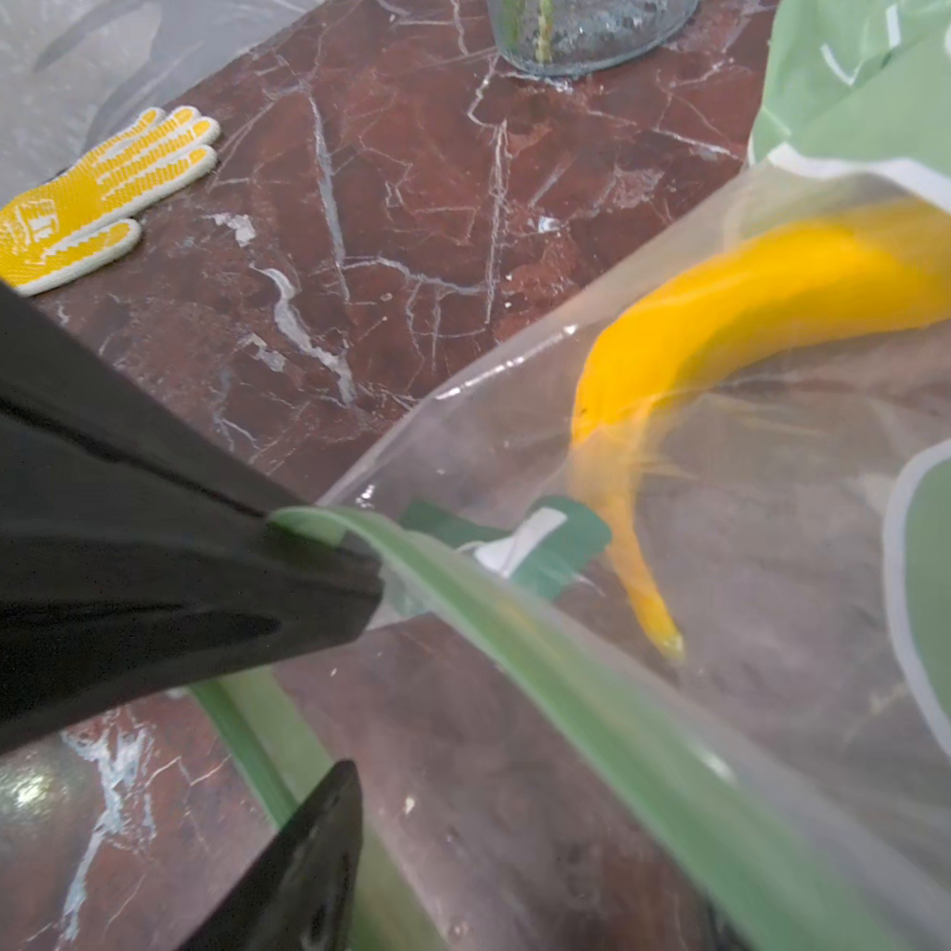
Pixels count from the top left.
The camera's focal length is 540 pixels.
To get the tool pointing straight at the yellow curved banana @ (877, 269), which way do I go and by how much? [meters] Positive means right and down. +0.089, -0.072
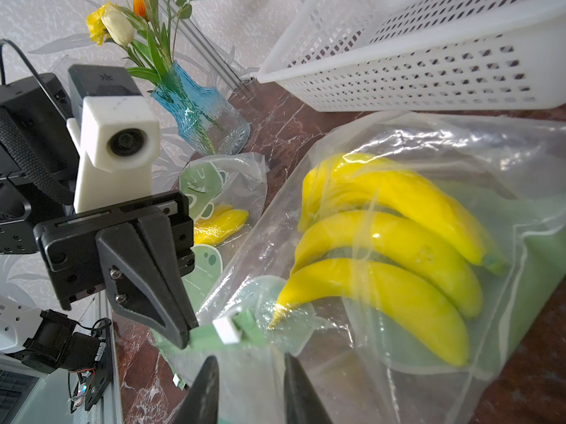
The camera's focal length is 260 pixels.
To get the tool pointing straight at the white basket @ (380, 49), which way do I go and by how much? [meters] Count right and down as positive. +0.097, -0.109
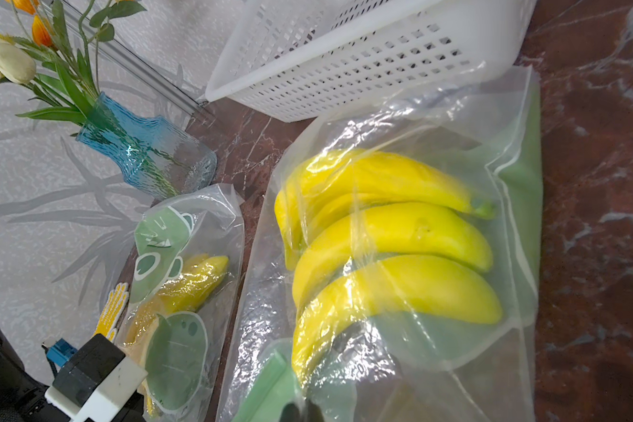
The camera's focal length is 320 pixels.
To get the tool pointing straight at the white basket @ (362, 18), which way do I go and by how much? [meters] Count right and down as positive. +0.035, -0.108
